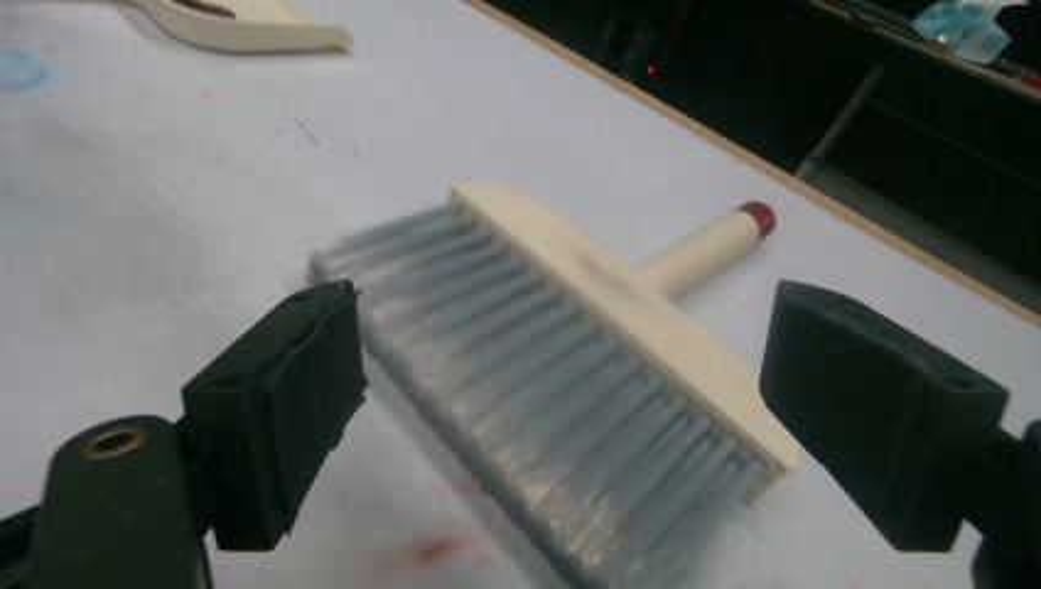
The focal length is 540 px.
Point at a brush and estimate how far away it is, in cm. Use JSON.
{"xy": [578, 357], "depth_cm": 17.8}
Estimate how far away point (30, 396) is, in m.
0.134
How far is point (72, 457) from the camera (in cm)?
5.8
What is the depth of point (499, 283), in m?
0.194
